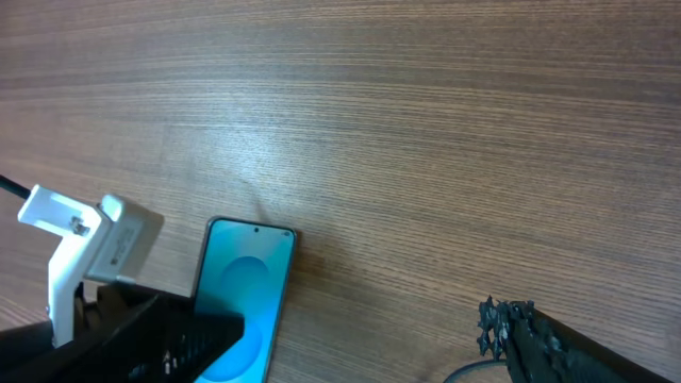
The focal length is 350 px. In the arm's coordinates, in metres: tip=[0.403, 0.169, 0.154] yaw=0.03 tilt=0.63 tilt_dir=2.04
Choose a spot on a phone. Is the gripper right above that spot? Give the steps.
Phone: at (245, 265)
Where the gripper would land: (405, 267)
Offset right in the image ≈ -0.112 m
Offset up in the image ≈ 0.000 m
Image right, in the arm's axes = (cos(yaw), sin(yaw)) = (cos(0.03), sin(0.03)) = (1.000, 0.030)
Image up, in the arm's axes = (-sin(yaw), cos(yaw)) = (-0.030, 1.000)
Move = offset right × image right + offset up × image up = -0.112 × (1.000, 0.030) + 0.000 × (-0.030, 1.000) = (-0.112, -0.003) m
Target = tip + move = (0.403, 0.169) + (-0.112, -0.003) = (0.291, 0.166) m
Length of the move = √((-0.112)² + (-0.003)²) = 0.112 m
Lined up (within 0.02 m)? 0.112 ≥ 0.02, so no
